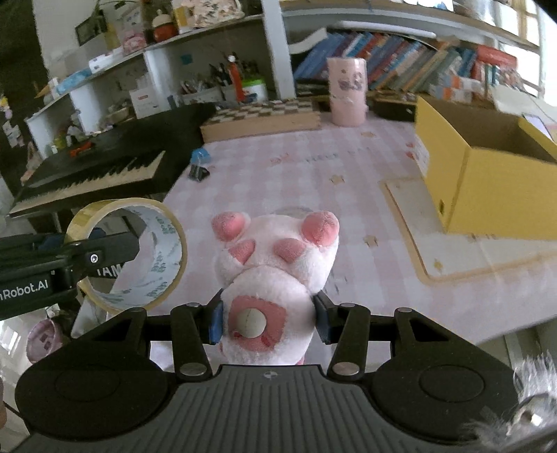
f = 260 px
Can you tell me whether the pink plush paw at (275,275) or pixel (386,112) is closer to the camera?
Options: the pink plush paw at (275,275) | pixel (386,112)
the pink plush paw at (275,275)
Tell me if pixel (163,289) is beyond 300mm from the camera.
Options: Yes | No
No
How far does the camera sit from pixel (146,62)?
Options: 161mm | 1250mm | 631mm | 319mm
631mm
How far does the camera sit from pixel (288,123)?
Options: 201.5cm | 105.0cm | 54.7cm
54.7cm
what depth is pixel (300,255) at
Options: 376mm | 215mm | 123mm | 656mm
123mm
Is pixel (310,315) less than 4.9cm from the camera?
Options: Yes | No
No
